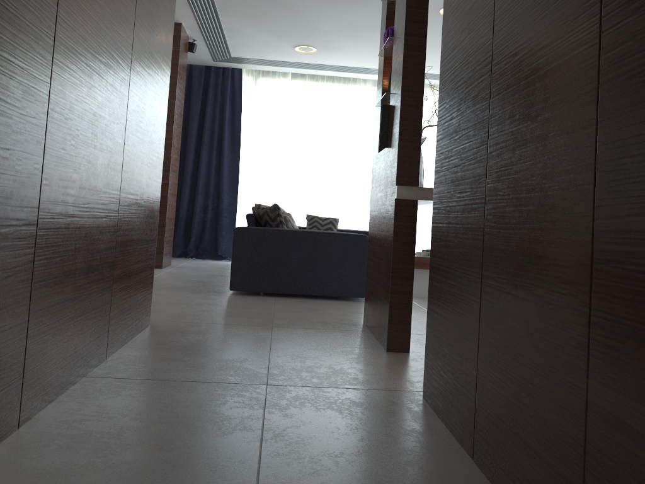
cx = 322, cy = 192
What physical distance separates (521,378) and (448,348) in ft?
1.62

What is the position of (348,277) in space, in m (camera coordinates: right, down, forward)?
(0.19, 0.63, 4.14)

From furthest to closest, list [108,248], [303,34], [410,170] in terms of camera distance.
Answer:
[303,34] → [410,170] → [108,248]

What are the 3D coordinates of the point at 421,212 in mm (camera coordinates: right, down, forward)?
(1351, 269, 7579)

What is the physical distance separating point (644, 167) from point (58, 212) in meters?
1.43

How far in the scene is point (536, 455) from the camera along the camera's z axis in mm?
1062

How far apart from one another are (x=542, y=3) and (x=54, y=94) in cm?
122

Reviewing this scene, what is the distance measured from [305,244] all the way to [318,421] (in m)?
2.55

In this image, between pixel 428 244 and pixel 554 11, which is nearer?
pixel 554 11

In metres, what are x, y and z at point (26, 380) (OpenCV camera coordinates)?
(-0.76, 0.48, 1.43)

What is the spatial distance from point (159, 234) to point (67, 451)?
4506 mm

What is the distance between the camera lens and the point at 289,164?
24.6 ft

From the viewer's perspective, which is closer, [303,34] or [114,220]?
[114,220]

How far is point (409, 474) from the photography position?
1.29 m

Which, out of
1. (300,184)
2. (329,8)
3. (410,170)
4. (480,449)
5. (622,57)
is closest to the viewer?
(622,57)

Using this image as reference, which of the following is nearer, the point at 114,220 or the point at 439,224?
the point at 439,224

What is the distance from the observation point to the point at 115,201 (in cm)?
208

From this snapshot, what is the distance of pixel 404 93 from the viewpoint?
8.54ft

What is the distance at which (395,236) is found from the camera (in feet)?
8.41

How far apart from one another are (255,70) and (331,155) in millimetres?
1534

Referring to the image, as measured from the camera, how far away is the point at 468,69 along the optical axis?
1.63 m

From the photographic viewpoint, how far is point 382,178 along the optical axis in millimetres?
2955

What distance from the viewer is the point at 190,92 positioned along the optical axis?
24.4ft
